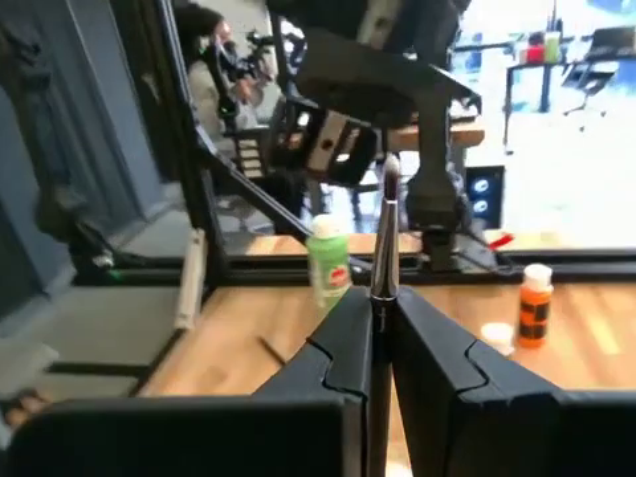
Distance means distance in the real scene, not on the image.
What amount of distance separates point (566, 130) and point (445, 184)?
13.475ft

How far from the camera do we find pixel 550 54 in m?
3.61

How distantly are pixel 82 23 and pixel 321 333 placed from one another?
137.79 inches

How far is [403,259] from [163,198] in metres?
3.29

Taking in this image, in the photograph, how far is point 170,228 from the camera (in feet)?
10.69

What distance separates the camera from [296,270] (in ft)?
2.38

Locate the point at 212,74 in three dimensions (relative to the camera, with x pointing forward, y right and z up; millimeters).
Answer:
(1755, -421, 659)

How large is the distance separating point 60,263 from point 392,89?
2.78 meters

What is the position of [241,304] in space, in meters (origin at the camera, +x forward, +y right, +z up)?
(0.677, -0.116, -0.101)

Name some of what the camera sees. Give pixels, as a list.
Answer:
- brush (382, 232)

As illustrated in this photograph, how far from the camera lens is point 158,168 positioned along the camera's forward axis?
359.3 centimetres

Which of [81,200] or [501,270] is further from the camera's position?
[81,200]

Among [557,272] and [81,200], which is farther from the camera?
[81,200]

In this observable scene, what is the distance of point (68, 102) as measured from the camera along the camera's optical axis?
2.76m

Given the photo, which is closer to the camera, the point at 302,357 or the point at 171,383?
the point at 302,357

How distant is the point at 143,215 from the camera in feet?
11.10

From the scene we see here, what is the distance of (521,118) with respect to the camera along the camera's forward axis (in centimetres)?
396.0

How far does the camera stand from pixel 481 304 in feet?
1.95
